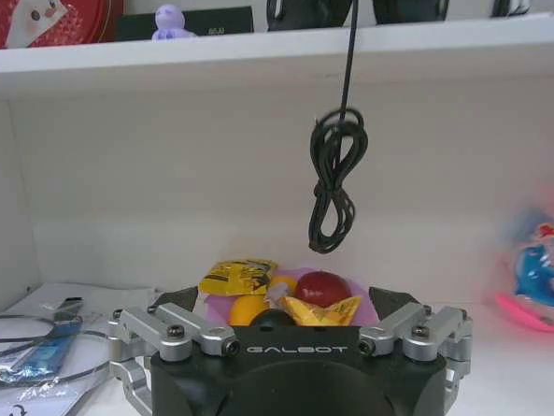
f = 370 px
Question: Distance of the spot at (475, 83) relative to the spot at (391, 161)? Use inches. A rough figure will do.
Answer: Between the spot at (391, 161) and the spot at (475, 83), the distance is 6in.

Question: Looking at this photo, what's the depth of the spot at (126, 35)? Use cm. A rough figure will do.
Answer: The spot at (126, 35) lies at roughly 43cm from the camera.

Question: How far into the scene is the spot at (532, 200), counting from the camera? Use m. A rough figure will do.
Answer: Along the camera's viewing axis, the spot at (532, 200) is 0.52m out.

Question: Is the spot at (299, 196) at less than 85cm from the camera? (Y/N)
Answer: Y.

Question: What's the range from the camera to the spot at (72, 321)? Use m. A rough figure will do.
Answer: From the lens, the spot at (72, 321) is about 0.48m away.

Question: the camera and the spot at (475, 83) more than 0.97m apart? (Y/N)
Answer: N.

